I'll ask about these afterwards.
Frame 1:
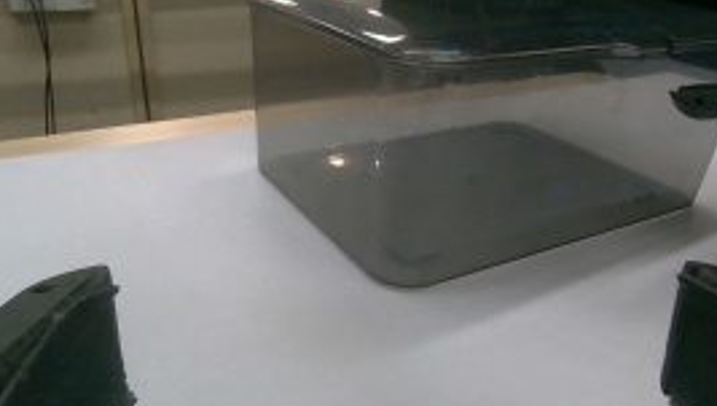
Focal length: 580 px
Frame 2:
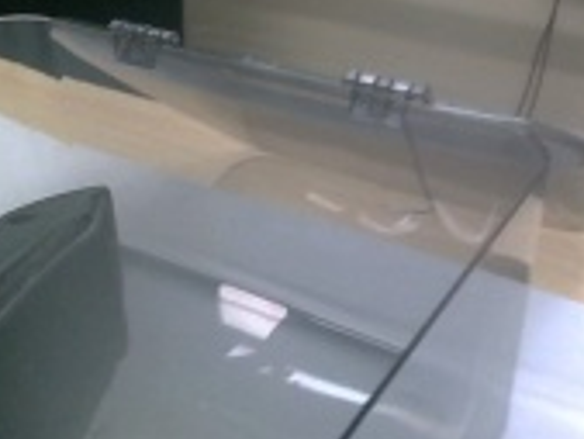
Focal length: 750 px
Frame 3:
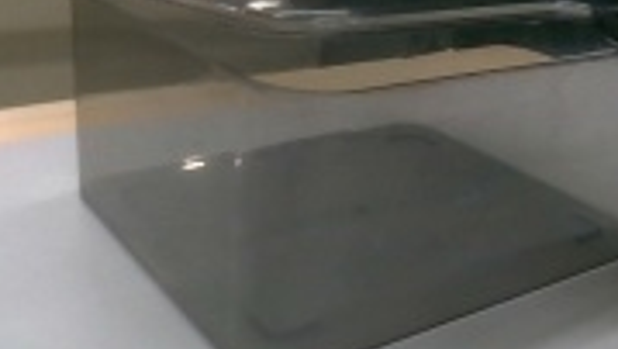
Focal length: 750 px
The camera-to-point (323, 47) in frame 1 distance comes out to 258 mm.
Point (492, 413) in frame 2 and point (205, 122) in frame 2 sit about 151 mm from each other.
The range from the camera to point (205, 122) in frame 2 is 293 mm.
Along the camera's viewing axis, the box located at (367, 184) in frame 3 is 225 mm out.
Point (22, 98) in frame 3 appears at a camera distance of 1526 mm.
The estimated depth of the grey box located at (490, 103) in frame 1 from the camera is 230 mm.
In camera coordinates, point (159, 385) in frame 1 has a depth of 197 mm.
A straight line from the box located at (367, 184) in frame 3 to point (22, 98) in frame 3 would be 1452 mm long.
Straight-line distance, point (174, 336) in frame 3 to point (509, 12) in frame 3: 151 mm.
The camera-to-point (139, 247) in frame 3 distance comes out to 290 mm.
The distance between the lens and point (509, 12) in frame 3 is 241 mm.
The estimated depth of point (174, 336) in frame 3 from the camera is 256 mm.
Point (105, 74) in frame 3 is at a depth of 283 mm.
